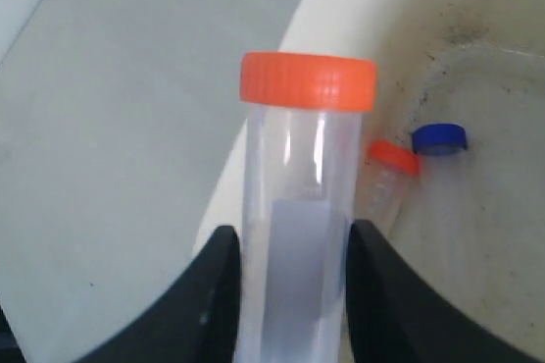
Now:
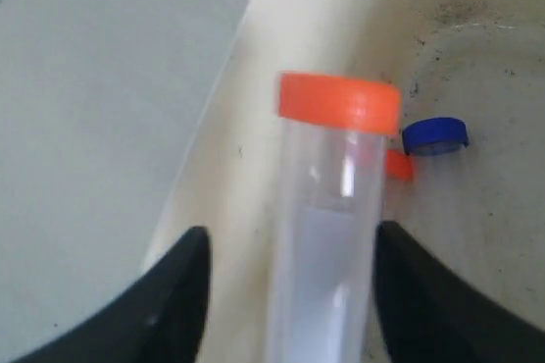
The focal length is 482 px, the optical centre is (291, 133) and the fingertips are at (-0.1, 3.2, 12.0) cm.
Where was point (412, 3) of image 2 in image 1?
[424, 23]
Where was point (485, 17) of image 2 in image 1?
[487, 40]
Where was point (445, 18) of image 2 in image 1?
[453, 38]
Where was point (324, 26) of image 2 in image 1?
[352, 38]
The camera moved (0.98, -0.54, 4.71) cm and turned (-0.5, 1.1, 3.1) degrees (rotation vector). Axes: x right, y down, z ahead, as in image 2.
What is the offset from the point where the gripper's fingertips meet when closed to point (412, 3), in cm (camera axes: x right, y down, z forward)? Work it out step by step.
In image 1: (424, 23)
Lens distortion: small
With the camera's turn undone = (424, 23) rotated by (0.5, -1.1, -3.1) degrees = (408, 12)
Shift in y = 12 − 3 = 9 px, too small to triangulate
Depth by eye ≈ 27.8 cm
Right of the camera = (x − centre x) × depth / focal length = (412 − 291) × 27.8 / 482 = 7.0 cm
Down from the camera = (y − centre y) × depth / focal length = (3 − 133) × 27.8 / 482 = -7.5 cm
Offset = (right, down, depth) − fingertips = (7.0, -7.5, 27.8) − (-0.1, 3.2, 12.0) = (7.1, -10.7, 15.8) cm
Between the fingers? no
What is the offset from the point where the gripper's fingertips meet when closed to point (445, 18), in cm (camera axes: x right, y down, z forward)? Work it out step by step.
In image 1: (453, 38)
Lens distortion: small
With the camera's turn undone = (453, 38) rotated by (0.5, -1.1, -3.1) degrees = (438, 26)
Shift in y = 26 − 18 = 8 px, too small to triangulate
Depth by eye ≈ 29.8 cm
Right of the camera = (x − centre x) × depth / focal length = (445 − 291) × 29.8 / 482 = 9.5 cm
Down from the camera = (y − centre y) × depth / focal length = (18 − 133) × 29.8 / 482 = -7.1 cm
Offset = (right, down, depth) − fingertips = (9.5, -7.1, 29.8) − (-0.1, 3.2, 12.0) = (9.6, -10.3, 17.8) cm
Between the fingers? no
